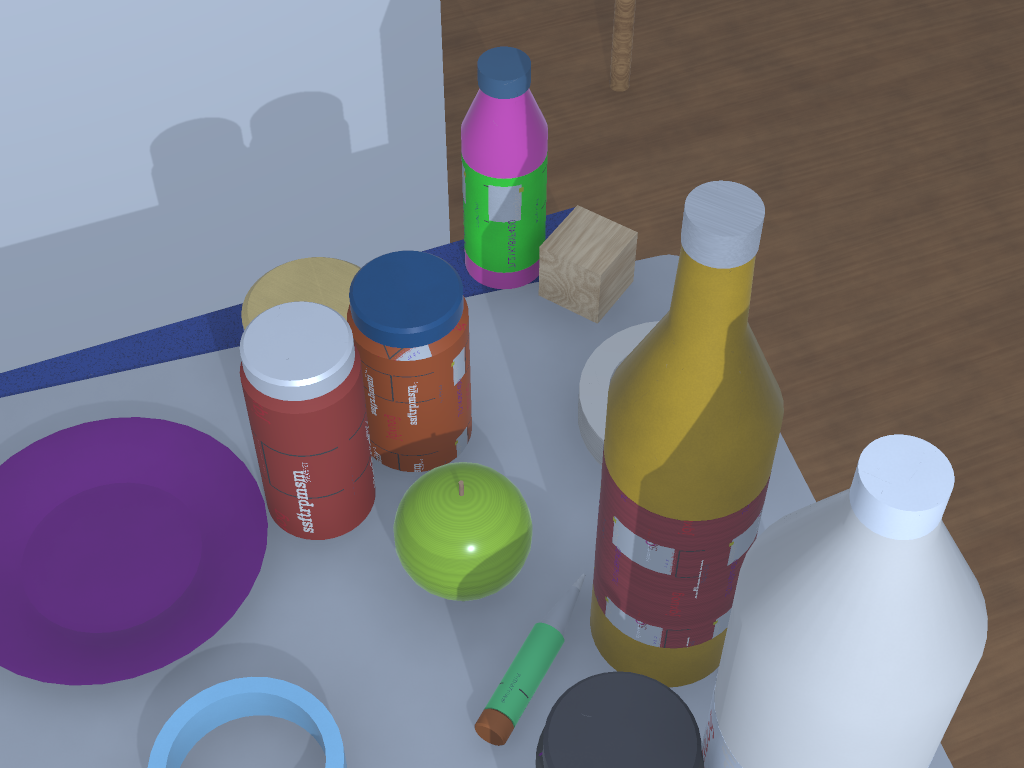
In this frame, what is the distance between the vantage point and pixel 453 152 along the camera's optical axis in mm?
2046

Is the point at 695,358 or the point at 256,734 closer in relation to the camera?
the point at 695,358

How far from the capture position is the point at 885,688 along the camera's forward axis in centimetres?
50.8

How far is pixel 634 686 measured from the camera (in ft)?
2.067

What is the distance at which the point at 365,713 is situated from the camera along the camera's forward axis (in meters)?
0.768

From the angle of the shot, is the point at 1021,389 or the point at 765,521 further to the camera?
the point at 1021,389

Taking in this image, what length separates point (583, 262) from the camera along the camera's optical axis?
909mm

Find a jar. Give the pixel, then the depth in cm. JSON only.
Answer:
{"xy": [308, 419], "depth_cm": 74.7}

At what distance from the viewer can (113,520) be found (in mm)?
838

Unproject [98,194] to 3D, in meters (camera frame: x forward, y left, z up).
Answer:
(1.210, 0.329, 0.151)

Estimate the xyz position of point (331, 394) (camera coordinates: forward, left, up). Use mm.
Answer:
(746, 88, -5)

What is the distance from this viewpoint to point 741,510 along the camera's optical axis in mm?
667

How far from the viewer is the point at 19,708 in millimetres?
769

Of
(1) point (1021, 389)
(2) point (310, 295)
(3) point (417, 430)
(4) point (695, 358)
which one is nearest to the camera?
(4) point (695, 358)

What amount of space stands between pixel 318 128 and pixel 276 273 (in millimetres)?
364

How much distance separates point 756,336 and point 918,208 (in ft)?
1.056

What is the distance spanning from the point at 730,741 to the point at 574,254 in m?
0.396

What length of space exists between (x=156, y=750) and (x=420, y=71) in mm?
680
